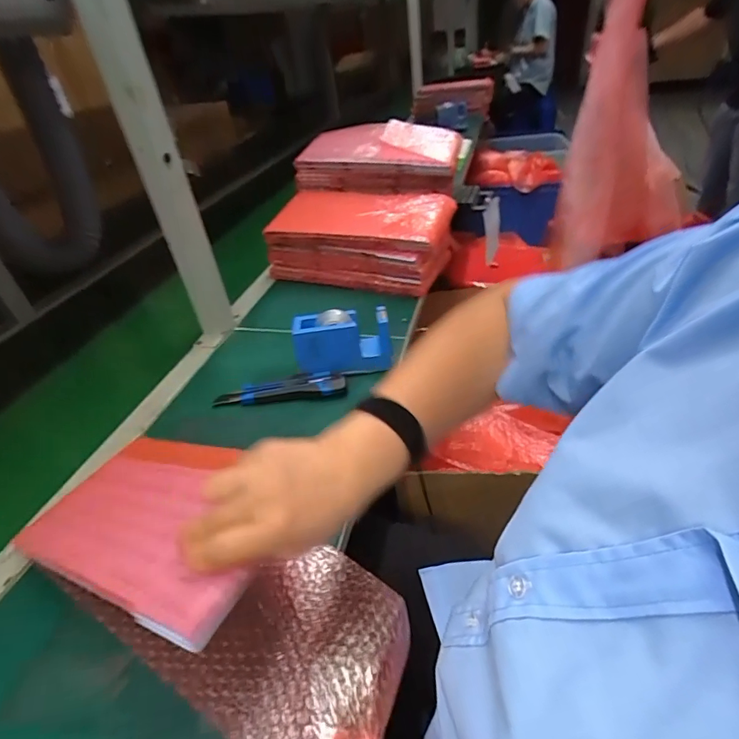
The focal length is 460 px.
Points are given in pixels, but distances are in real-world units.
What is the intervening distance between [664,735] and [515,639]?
75 mm

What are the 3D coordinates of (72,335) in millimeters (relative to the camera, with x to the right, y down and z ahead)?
(-699, -79, 1085)

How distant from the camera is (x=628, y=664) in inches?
7.31

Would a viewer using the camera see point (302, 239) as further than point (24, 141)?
No

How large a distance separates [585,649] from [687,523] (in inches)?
2.75

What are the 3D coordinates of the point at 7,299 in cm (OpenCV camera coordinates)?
(-67.2, -13.0, 85.5)

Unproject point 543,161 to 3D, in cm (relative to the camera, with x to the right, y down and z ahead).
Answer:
(97.8, -116.4, 258.1)

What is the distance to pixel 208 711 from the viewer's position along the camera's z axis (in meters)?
0.34

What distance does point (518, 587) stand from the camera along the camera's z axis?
0.818 feet

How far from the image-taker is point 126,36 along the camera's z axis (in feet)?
1.65

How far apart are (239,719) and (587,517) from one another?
0.28 meters

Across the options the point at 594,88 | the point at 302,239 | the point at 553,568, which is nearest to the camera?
the point at 553,568

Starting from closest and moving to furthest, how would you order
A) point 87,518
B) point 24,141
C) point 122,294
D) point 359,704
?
point 359,704, point 87,518, point 24,141, point 122,294

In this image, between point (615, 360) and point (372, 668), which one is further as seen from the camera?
point (372, 668)

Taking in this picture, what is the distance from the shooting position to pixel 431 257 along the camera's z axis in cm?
80.6

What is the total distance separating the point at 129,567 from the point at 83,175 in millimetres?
1040

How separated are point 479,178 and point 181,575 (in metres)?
2.52

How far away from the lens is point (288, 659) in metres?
0.36

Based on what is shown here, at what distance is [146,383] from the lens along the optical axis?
0.89 m

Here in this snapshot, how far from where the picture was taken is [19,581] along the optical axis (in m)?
0.44

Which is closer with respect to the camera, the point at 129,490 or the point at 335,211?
the point at 129,490

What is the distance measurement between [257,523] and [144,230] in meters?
1.12

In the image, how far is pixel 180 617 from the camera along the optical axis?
0.970ft
